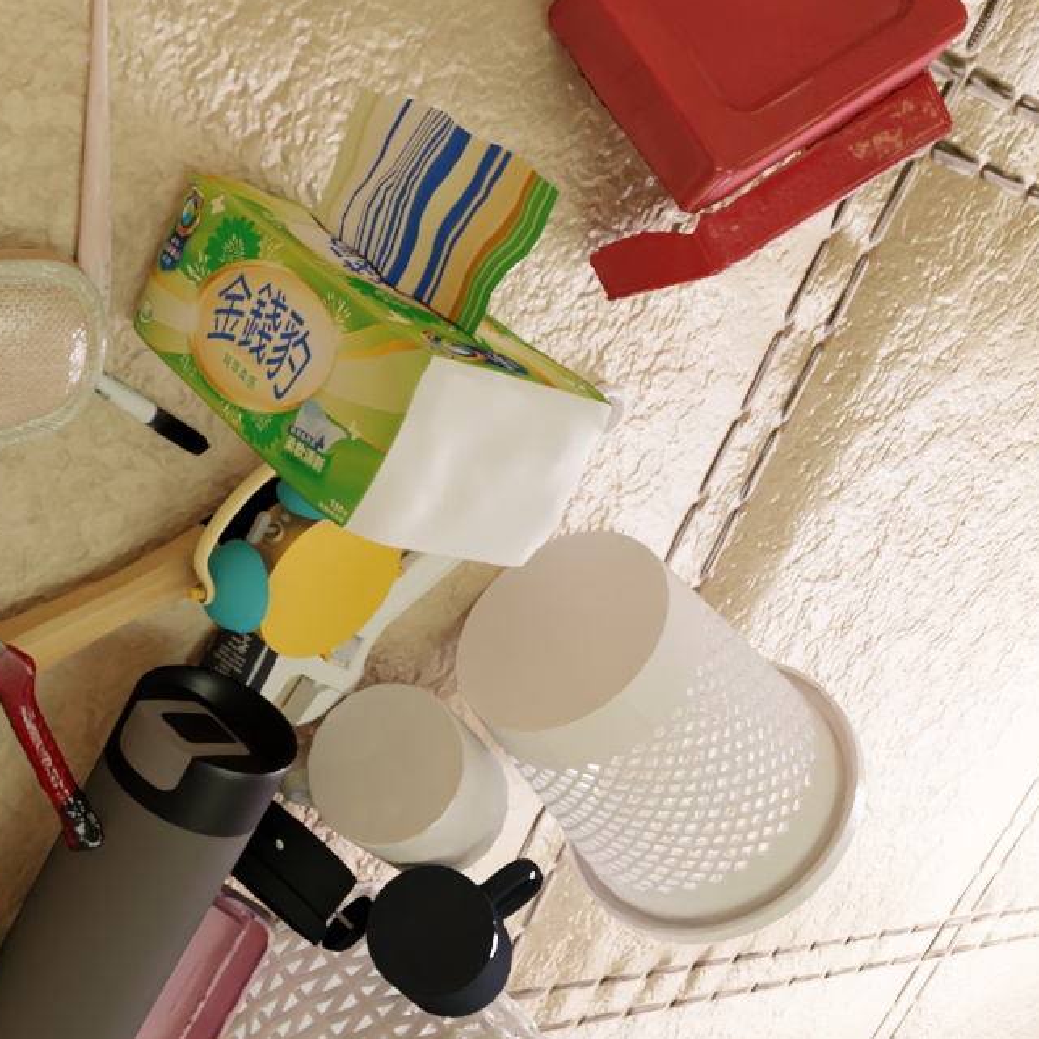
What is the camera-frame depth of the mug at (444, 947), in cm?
83.1
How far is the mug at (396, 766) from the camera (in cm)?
84.1
